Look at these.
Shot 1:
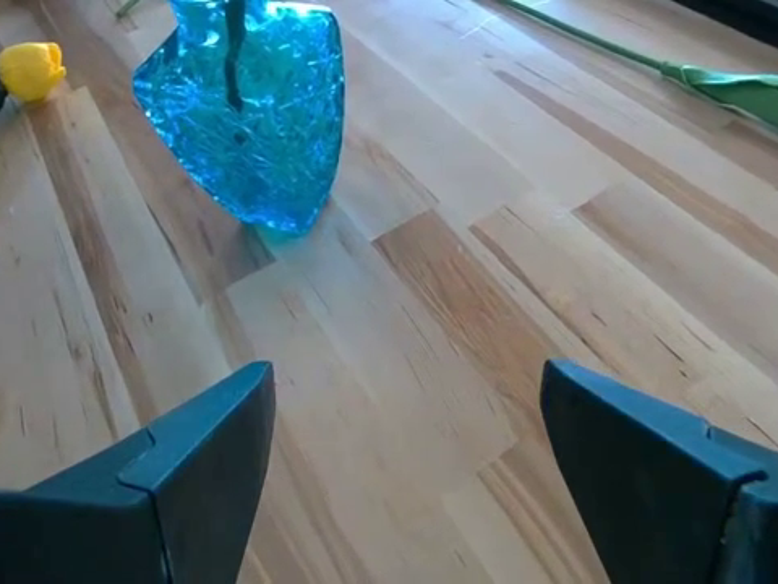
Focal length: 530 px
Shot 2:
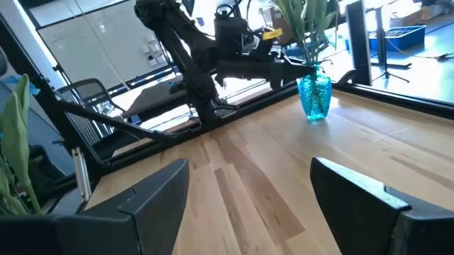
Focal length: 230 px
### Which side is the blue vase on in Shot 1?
left

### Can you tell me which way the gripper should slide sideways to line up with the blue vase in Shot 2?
right

